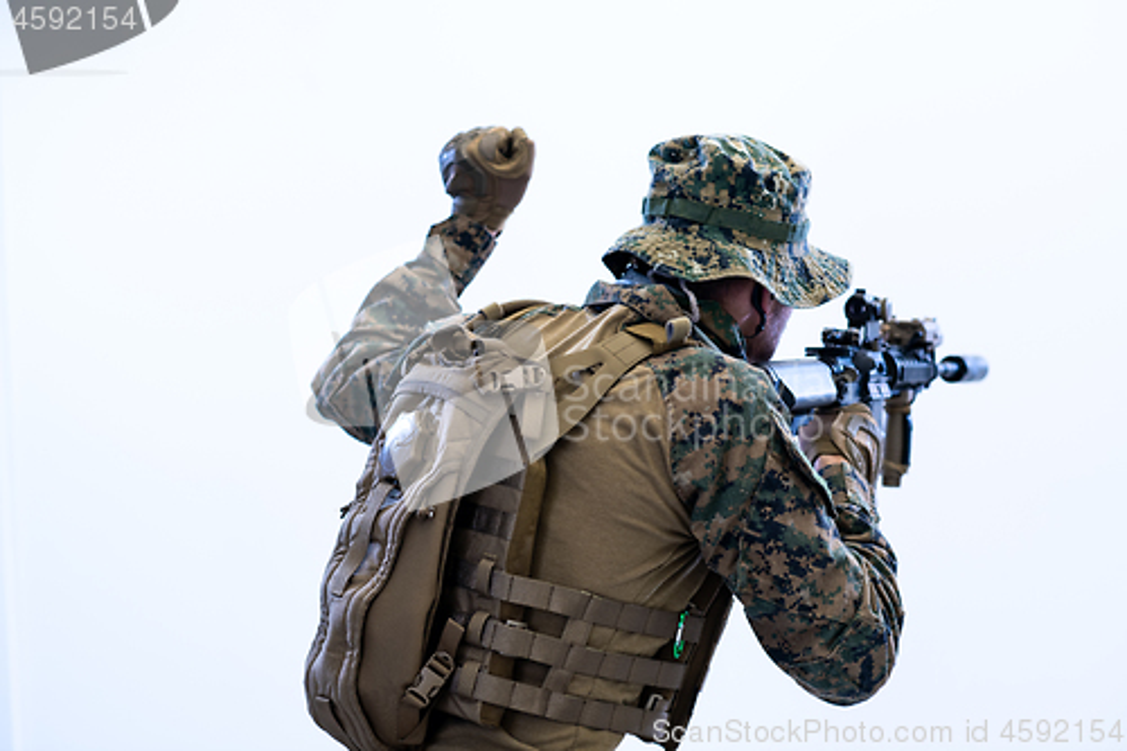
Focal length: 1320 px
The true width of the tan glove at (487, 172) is 0.11m.
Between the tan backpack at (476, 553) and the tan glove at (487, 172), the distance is 0.48m.
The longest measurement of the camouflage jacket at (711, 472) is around 0.64m.
